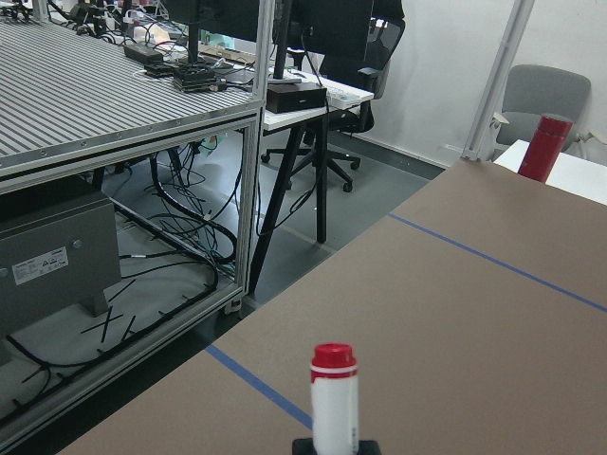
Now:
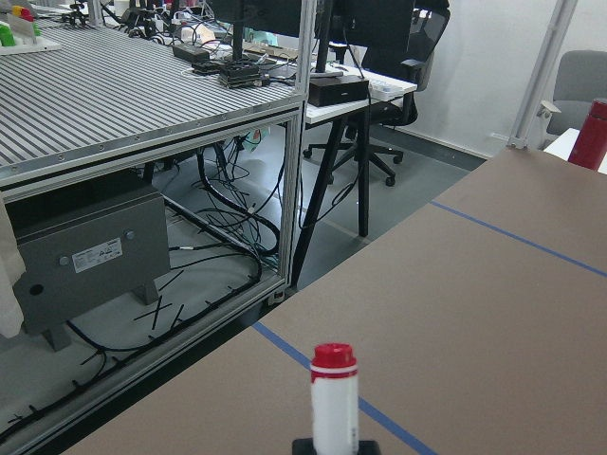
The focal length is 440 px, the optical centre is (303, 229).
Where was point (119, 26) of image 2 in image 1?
[66, 22]
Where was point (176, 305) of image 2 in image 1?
[127, 316]
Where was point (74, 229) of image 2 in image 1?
[14, 239]
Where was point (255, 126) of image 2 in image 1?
[212, 132]
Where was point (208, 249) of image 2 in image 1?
[162, 257]
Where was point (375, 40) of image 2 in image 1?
[332, 47]
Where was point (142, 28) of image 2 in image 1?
[91, 26]
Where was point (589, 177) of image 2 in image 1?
[538, 190]
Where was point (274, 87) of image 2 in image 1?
[231, 93]
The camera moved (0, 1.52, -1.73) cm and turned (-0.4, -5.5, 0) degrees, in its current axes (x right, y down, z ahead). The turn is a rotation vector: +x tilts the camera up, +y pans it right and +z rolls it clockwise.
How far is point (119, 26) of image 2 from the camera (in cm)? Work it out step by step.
In image 1: (66, 22)
Lens distortion: small
Corrected for the turn = (66, 22) rotated by (0.4, 5.5, 0) degrees = (117, 28)
Parallax in x = 117 - 119 = -2 px, too small to triangulate
Depth by eye ~ 189.8 cm
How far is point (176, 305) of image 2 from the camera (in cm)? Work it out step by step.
In image 1: (127, 316)
Lens distortion: small
Corrected for the turn = (127, 316) rotated by (0.4, 5.5, 0) degrees = (175, 310)
Parallax in y = 310 - 305 = 5 px, too small to triangulate
Depth by eye ~ 149.3 cm
